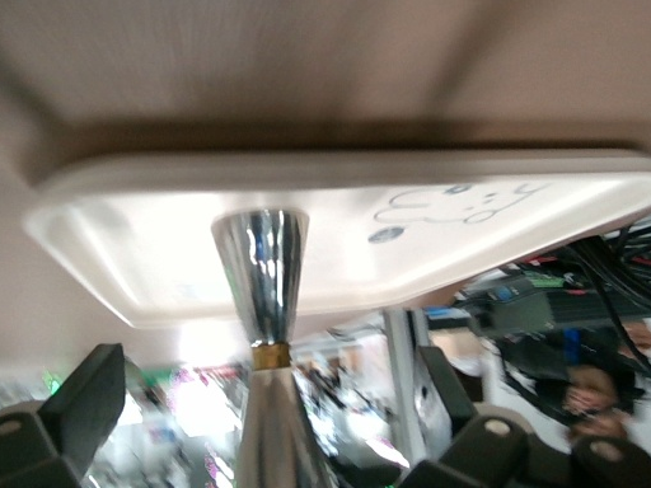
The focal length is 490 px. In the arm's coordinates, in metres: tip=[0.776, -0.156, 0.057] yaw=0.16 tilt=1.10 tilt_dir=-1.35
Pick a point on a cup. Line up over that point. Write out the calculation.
Cup: pixel (260, 273)
Where the gripper would land: (257, 265)
Error right in the image ≈ 0.000 m
Error up in the image ≈ -0.004 m
Image right, in the arm's axes = (cos(yaw), sin(yaw)) = (cos(0.16), sin(0.16)) = (0.987, 0.159)
Image up, in the arm's axes = (-sin(yaw), cos(yaw)) = (-0.159, 0.987)
Move = error right × image right + error up × image up = 0.000 × (0.987, 0.159) + (-0.004) × (-0.159, 0.987) = (0.001, -0.004) m
Goal = tip + move = (0.776, -0.156) + (0.001, -0.004) = (0.777, -0.160) m
Distance to move = √(0.001² + (-0.004)²) = 0.004 m
Lined up before moving (within 0.02 m)? 0.004 < 0.02, so yes
